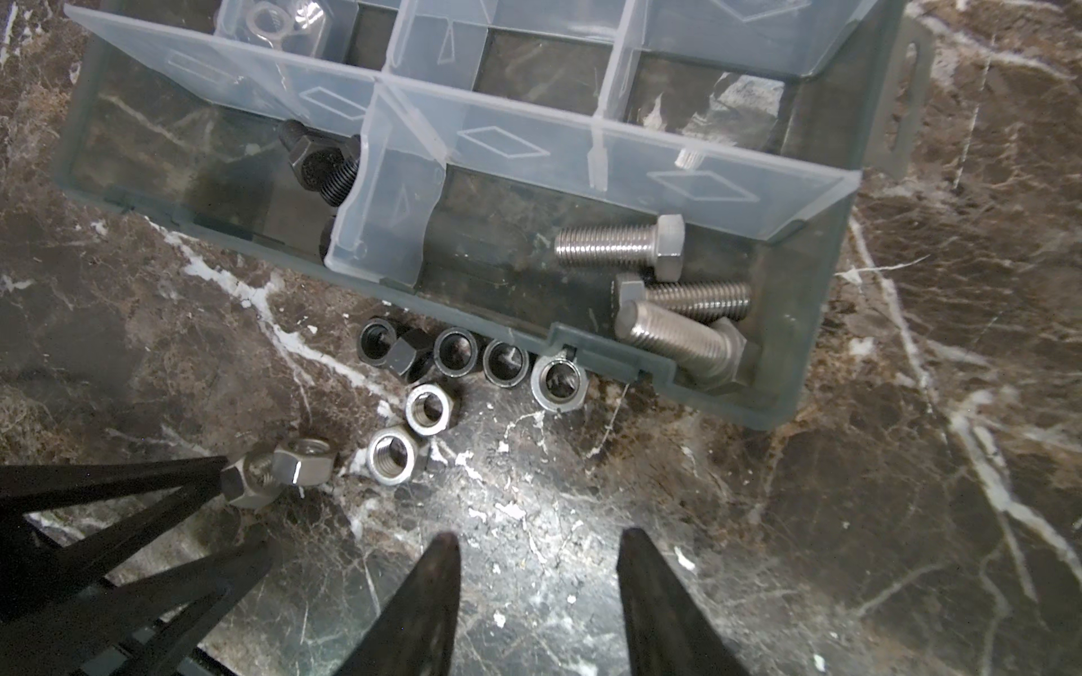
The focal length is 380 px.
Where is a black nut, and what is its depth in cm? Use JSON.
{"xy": [411, 350], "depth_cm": 15.8}
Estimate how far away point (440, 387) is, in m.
0.167
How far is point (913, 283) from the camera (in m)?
0.146
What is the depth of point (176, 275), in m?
0.207
